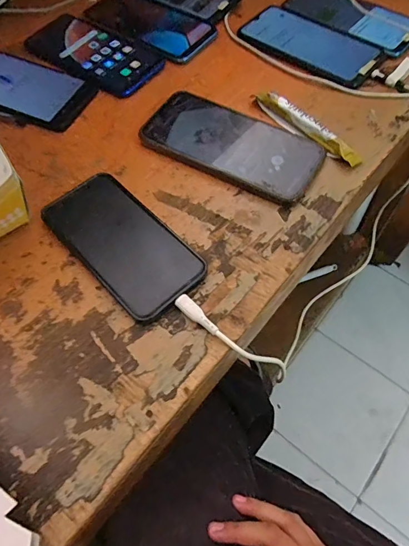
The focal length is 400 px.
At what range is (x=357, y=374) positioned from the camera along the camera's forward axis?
1091mm

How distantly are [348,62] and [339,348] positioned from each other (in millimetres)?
822

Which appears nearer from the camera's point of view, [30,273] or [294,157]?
[30,273]

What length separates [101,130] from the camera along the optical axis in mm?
420

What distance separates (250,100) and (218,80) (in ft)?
0.166

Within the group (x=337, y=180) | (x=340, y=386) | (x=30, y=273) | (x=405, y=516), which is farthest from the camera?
(x=340, y=386)

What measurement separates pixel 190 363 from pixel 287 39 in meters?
0.395

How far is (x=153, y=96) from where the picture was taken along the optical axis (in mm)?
439

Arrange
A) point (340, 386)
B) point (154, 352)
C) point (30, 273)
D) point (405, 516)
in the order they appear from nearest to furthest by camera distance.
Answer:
point (154, 352) < point (30, 273) < point (405, 516) < point (340, 386)

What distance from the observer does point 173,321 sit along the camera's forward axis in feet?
1.010

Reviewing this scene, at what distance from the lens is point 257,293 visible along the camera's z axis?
0.320 meters

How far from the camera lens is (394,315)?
115.3cm

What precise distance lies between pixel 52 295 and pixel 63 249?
43mm

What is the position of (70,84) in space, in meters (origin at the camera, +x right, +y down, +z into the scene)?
(-0.147, -0.207, 0.441)

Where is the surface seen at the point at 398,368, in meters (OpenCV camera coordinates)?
(0.527, 0.260, 1.093)

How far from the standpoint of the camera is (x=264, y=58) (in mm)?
460

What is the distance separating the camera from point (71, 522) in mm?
245

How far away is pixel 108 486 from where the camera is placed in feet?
0.837

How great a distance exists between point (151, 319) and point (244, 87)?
0.947ft

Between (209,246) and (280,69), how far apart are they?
9.67 inches

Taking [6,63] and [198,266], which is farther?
[6,63]

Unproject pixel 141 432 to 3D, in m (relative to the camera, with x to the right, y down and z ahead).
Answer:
(-0.042, 0.107, 0.270)

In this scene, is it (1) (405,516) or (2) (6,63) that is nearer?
(2) (6,63)
